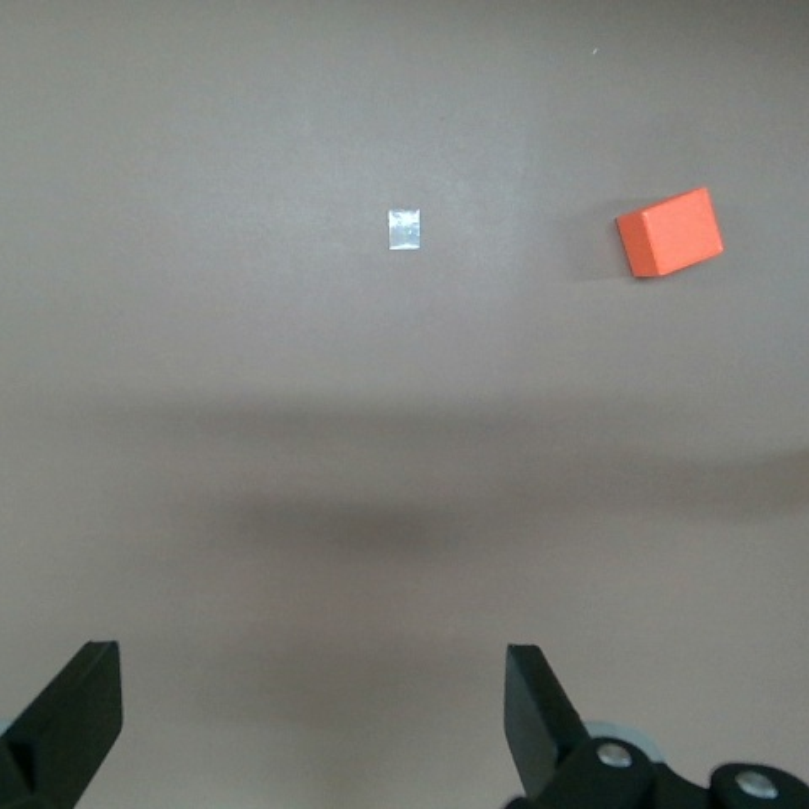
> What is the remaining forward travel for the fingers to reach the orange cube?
32.0cm
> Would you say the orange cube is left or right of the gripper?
right
